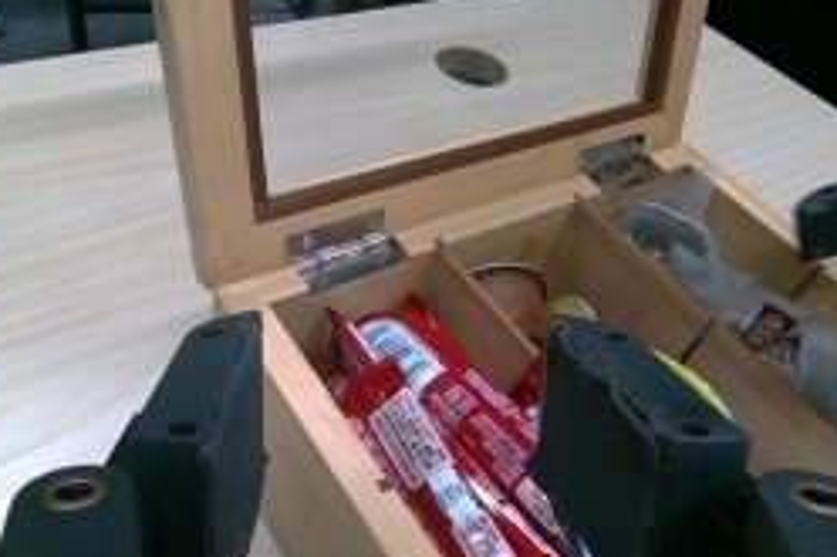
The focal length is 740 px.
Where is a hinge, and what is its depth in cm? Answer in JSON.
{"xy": [342, 251], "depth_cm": 24.3}
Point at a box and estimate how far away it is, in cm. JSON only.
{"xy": [501, 194], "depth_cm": 27.3}
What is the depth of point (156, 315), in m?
0.31
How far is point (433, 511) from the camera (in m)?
0.19
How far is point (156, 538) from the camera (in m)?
0.07
